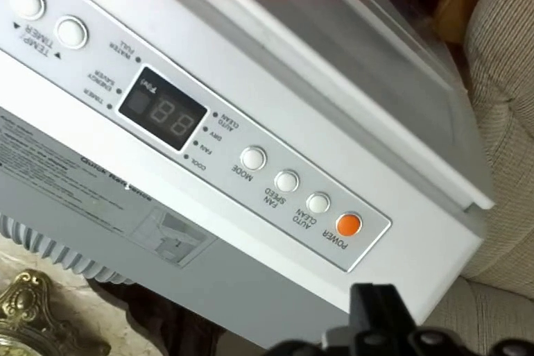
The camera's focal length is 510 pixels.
The orange button appears at a camera distance of 0.338 m.
The breadth of the dark display is about 0.040 m.
Between the dark display at pixel (159, 107) and the orange button at pixel (347, 222), the distance is 0.138 m.
